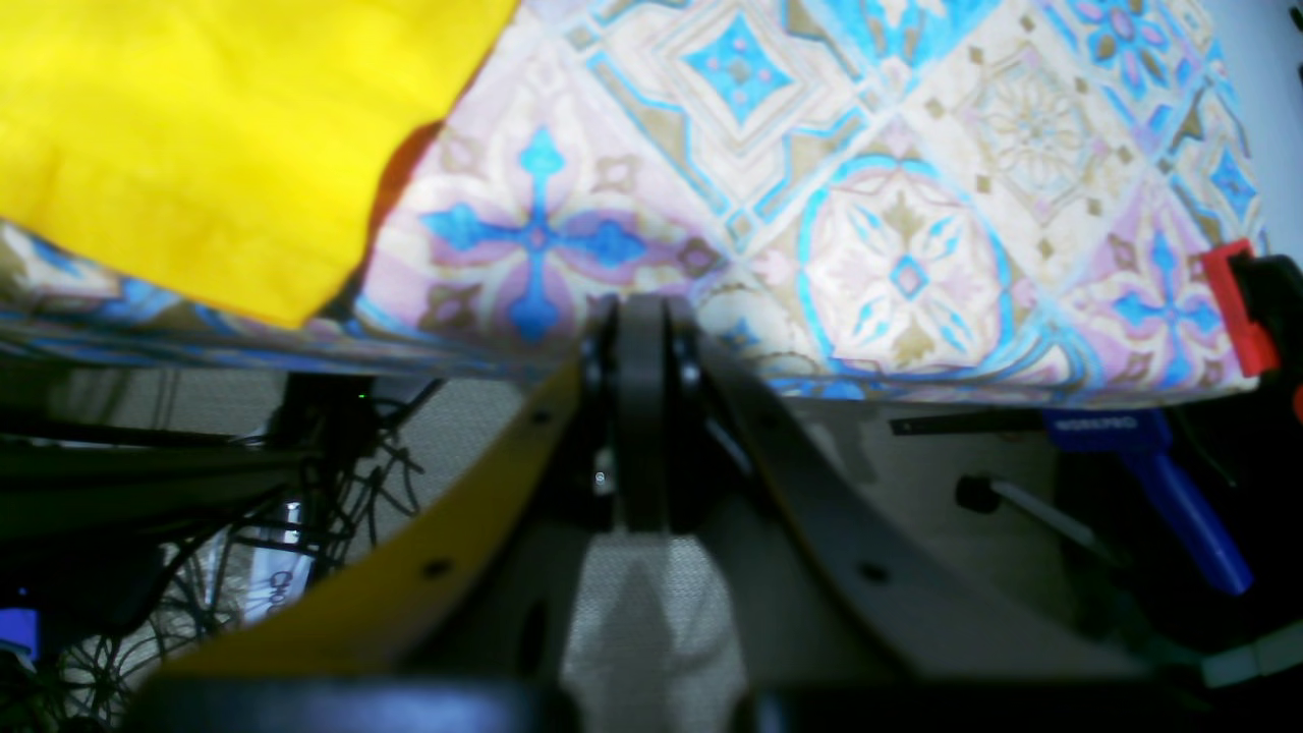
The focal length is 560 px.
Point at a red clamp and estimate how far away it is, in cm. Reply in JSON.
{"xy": [1236, 305], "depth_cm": 23.8}
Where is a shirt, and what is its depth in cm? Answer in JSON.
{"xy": [205, 132], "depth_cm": 13.4}
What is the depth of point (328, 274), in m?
0.135
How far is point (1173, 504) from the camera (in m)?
0.287
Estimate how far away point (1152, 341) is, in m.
0.223
